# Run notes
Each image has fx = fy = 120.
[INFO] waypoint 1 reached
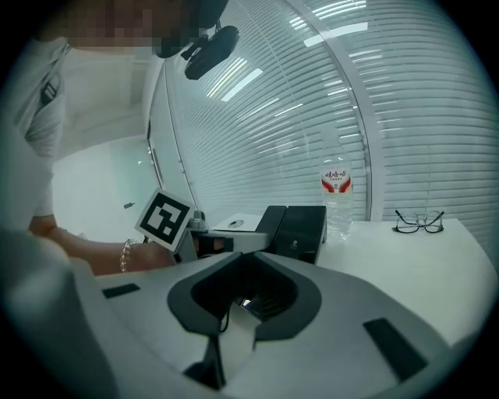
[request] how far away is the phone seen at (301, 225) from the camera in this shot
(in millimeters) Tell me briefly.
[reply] About 181 millimeters from the camera.
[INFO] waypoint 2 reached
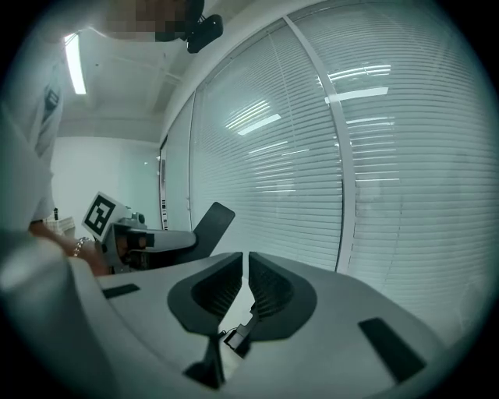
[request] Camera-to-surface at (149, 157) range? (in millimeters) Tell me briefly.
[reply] Maybe 2067 millimeters.
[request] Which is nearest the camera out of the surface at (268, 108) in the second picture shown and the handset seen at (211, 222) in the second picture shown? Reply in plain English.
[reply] Closer: the handset seen at (211, 222) in the second picture shown
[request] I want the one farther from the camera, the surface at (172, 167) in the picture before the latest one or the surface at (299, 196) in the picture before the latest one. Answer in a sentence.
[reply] I'd go with the surface at (172, 167) in the picture before the latest one.
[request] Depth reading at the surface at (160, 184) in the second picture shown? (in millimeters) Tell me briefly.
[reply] It's about 2218 millimeters away.
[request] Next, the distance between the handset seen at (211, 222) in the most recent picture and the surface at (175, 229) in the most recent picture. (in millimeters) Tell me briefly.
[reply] Estimated: 1515 millimeters.
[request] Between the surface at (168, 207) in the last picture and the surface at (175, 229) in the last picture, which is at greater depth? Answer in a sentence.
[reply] The surface at (168, 207) in the last picture sits farther back.
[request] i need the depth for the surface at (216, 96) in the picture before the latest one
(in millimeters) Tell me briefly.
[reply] I'd say 433 millimeters.
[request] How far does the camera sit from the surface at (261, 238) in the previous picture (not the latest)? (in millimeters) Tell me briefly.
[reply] The depth is 175 millimeters.
